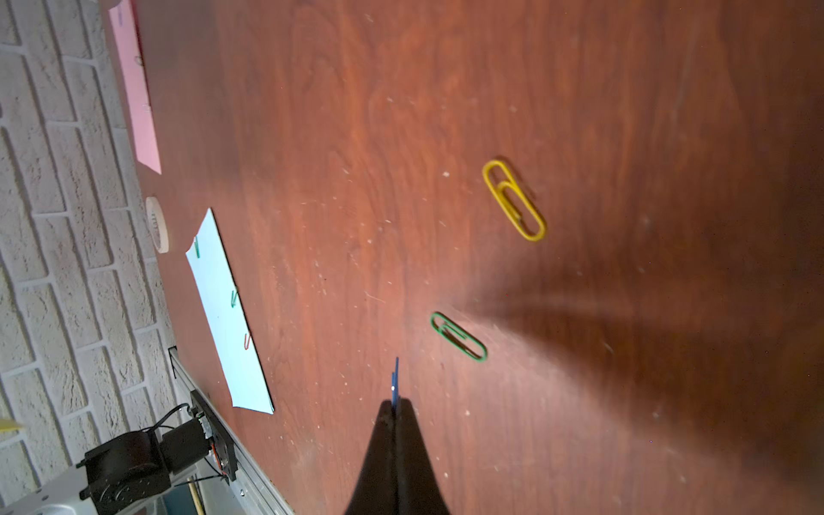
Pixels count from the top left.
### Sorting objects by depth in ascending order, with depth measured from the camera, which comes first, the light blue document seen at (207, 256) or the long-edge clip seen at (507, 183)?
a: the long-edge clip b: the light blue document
a

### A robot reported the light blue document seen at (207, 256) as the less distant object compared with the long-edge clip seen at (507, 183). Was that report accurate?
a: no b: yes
a

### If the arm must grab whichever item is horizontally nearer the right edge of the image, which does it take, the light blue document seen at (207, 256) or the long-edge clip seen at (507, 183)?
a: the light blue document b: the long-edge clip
b

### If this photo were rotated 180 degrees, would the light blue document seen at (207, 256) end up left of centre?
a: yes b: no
b

